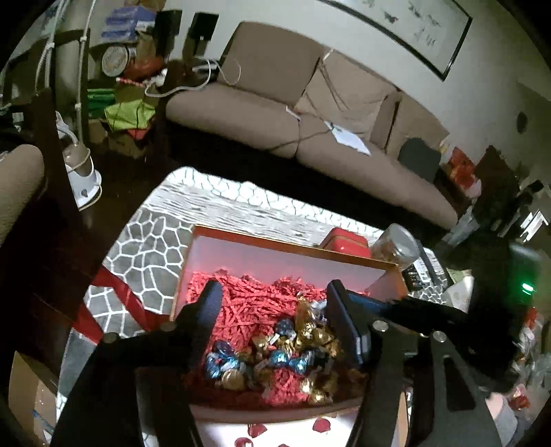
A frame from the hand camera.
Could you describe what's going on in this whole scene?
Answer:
Dark gripper fingers are held over an open box of red shredded filler and shiny wrapped pieces in gold and blue, set on a table with a patterned cloth. Behind it is a living space with a long brown couch, a framed picture on the wall and assorted clutter on both sides.
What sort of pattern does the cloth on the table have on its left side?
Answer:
It has a grey and white pattern of irregular, pebble-like cells.
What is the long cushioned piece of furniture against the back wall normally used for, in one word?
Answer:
Sitting
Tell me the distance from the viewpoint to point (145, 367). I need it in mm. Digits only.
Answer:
51
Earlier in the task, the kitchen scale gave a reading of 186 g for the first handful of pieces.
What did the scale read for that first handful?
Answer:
The scale read 186 g for the first handful.
